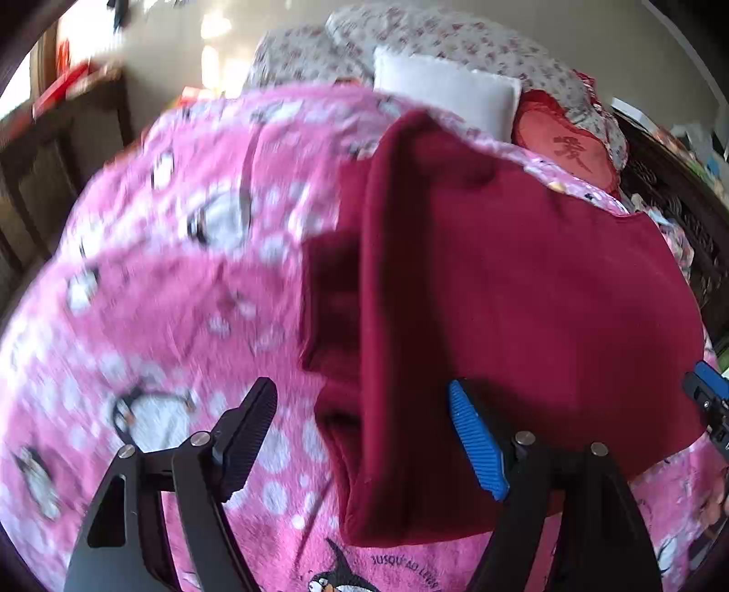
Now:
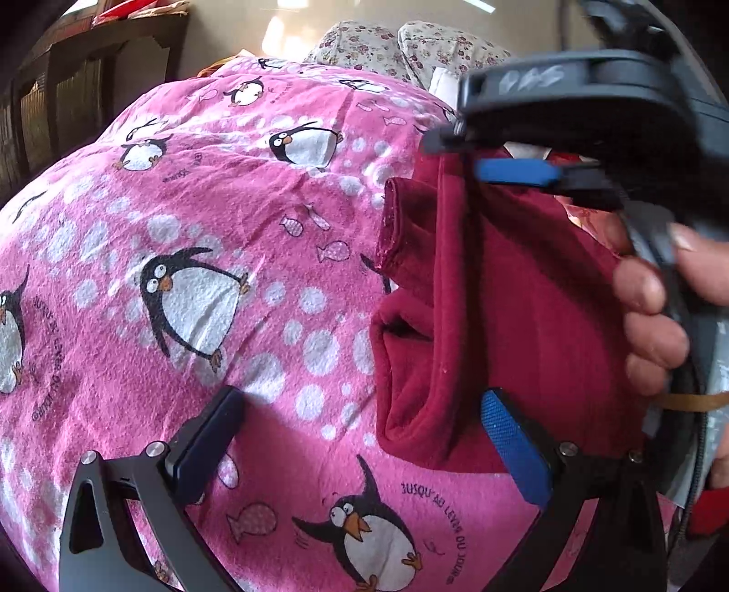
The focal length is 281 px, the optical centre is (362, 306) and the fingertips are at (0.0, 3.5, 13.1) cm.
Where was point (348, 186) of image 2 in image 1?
[270, 256]
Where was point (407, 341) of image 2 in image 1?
[352, 430]
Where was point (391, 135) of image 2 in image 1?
[306, 169]
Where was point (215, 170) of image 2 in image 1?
[141, 288]
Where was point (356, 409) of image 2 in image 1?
[317, 497]
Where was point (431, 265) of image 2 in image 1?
[353, 349]
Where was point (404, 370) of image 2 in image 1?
[355, 457]
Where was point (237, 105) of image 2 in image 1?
[155, 189]
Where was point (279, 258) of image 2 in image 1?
[214, 366]
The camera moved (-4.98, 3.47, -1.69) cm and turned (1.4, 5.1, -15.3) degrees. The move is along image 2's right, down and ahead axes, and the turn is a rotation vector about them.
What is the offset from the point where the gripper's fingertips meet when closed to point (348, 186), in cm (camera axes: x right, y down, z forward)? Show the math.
Match in image 1: (270, 256)
Lens distortion: small
Without the rotation = (270, 256) rotated by (-1.4, -5.1, 15.3) degrees = (259, 235)
Shift in x = 259 − 348 = -89 px
Pixels from centre = 259 − 362 = -103 px
Depth = (focal length × move right − pixels from centre × move ahead) / shift = (281 × (-4.98) − (-103) × (-1.69)) / (-89) = (-1399.38 − 174.07) / (-89) = -1573.45 / (-89) = 17.7 cm
Right of the camera ≈ -0.9 cm
Down from the camera ≈ -8.0 cm
From the fingertips = (right, down, depth) − fingertips = (-0.9, -8.0, 17.7) − (0.0, 3.5, 13.1) = (-0.9, -11.5, 4.6) cm
If I closed now, would that point be between the fingertips? no
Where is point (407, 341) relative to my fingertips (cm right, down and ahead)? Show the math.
Match in image 1: (352, 430)
Lens distortion: small
Without the rotation = (352, 430) rotated by (-1.4, -5.1, 15.3) degrees = (293, 429)
Shift in x = 293 − 407 = -114 px
Pixels from centre = 293 − 362 = -69 px
Depth = (focal length × move right − pixels from centre × move ahead) / shift = (281 × (-4.98) − (-69) × (-1.69)) / (-114) = (-1399.38 − 116.61) / (-114) = -1515.99 / (-114) = 13.3 cm
Right of the camera = (x − centre x) × depth / focal length = (407 − 362) × 13.3 / 281 = 2.1 cm
Down from the camera = (y − centre y) × depth / focal length = (341 − 306) × 13.3 / 281 = 1.7 cm
From the fingertips = (right, down, depth) − fingertips = (2.1, 1.7, 13.3) − (0.0, 3.5, 13.1) = (2.1, -1.8, 0.2) cm
If I closed now, would that point be between the fingertips? maybe
